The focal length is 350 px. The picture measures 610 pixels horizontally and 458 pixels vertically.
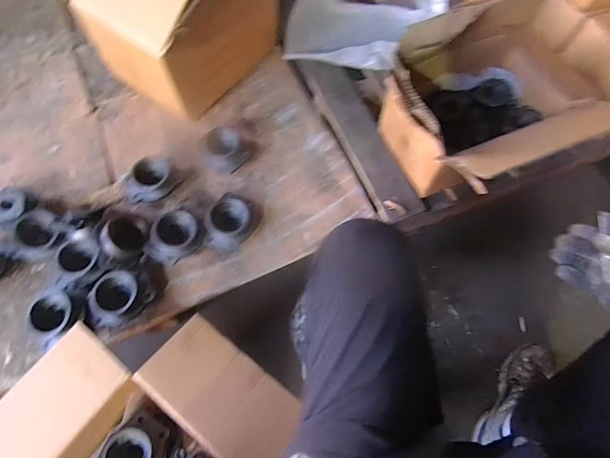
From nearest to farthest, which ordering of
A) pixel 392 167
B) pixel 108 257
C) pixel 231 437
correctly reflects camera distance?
pixel 231 437 → pixel 108 257 → pixel 392 167

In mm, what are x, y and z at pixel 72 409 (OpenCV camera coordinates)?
(-378, 294, 569)

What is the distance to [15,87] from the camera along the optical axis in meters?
0.925

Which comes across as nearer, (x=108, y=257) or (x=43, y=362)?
(x=43, y=362)

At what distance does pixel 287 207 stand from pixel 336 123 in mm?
238

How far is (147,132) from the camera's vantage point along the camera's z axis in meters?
0.879

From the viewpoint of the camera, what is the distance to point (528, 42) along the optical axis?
74.7 cm

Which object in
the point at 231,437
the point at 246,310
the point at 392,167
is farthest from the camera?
the point at 246,310

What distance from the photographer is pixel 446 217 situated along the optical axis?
2.700 ft

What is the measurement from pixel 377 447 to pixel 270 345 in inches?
22.63

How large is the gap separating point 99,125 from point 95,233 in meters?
0.343

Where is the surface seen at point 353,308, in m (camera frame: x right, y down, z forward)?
(0.050, 0.082, 0.359)

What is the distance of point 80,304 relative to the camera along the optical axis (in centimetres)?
67.7

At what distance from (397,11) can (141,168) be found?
779mm

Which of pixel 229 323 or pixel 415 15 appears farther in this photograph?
pixel 415 15

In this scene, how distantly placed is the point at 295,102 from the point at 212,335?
601 mm

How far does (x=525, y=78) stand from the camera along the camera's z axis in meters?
0.779

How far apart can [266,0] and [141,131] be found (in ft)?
1.461

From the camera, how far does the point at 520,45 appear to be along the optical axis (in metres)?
0.762

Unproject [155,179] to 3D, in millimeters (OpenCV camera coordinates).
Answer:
(-341, -113, 801)

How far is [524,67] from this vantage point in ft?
2.531

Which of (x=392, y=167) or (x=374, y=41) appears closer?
(x=392, y=167)

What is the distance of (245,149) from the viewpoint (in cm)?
82.3
